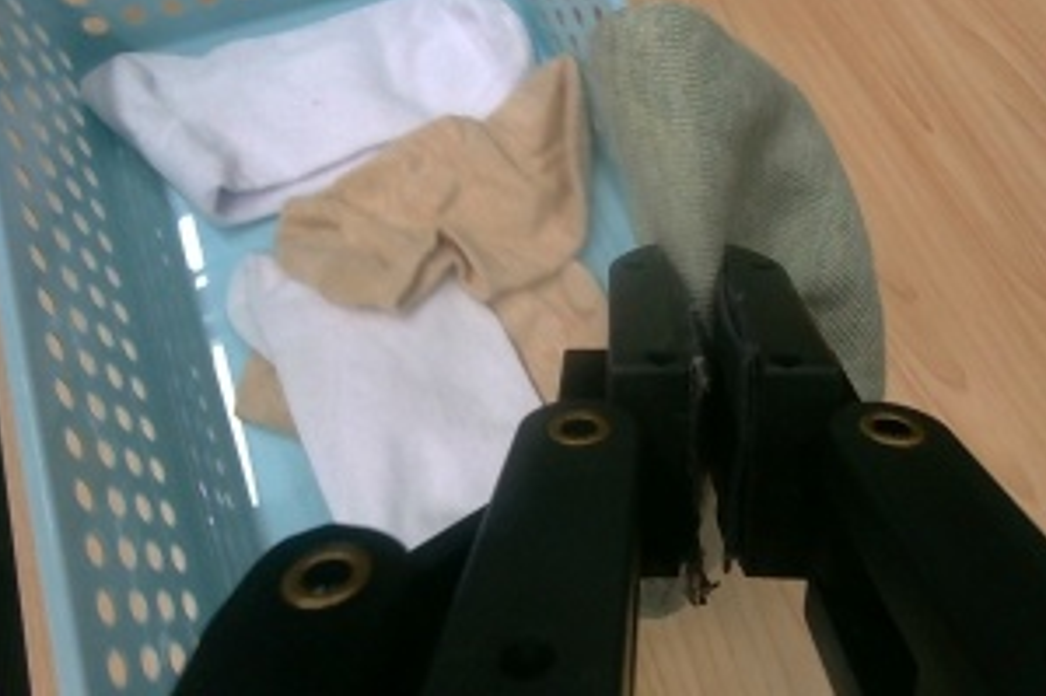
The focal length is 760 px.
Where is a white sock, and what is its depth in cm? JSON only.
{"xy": [309, 96], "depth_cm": 32.4}
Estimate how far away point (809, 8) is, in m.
0.397
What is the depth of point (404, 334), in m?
0.275
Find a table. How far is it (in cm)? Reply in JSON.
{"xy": [995, 173], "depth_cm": 36.7}
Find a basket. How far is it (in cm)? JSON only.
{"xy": [40, 313], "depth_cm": 21.5}
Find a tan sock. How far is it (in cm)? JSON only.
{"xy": [435, 215], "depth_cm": 30.3}
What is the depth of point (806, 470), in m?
0.076
